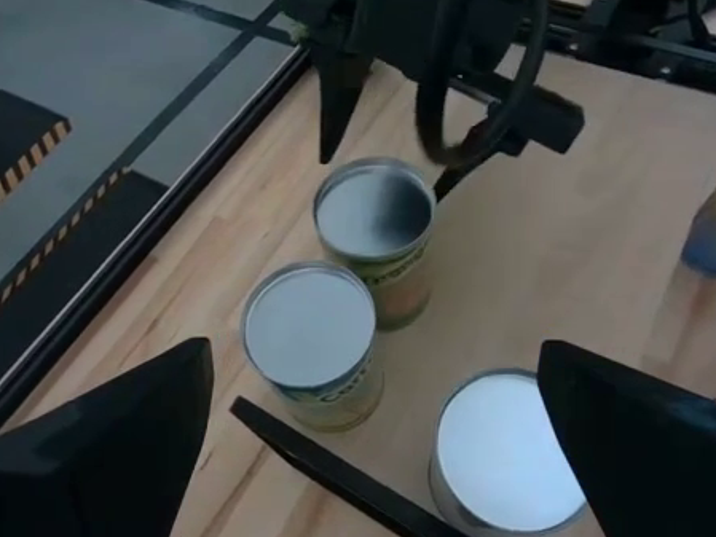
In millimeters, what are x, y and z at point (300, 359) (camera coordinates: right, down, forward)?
(-28, 43, 245)

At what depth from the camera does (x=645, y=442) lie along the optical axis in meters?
0.078

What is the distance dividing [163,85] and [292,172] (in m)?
1.690

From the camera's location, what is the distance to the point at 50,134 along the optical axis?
6.282 feet

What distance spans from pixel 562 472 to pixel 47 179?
2.066 metres

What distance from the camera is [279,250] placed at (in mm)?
565

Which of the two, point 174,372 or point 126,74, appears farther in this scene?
point 126,74

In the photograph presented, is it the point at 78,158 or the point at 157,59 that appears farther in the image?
the point at 157,59

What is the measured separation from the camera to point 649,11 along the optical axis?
61.0 cm

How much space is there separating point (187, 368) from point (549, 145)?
0.761 ft

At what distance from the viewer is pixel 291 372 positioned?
24.1 cm

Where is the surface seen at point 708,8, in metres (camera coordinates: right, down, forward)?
(0.452, -0.336, 0.684)

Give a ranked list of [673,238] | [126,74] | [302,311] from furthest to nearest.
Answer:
[126,74]
[673,238]
[302,311]

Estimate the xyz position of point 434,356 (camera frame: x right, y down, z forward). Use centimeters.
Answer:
(4.9, 5.7, 33.7)

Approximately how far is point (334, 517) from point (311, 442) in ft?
0.579

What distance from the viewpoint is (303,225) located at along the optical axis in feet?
1.897

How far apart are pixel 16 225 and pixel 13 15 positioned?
1312 mm

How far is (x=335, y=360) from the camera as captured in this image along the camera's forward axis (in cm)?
24.2

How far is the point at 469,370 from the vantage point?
33.1 centimetres

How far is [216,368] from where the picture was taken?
502 millimetres

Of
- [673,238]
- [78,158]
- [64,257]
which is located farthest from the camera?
[78,158]

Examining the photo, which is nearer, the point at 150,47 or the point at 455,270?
the point at 455,270

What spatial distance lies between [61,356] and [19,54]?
231.5 cm
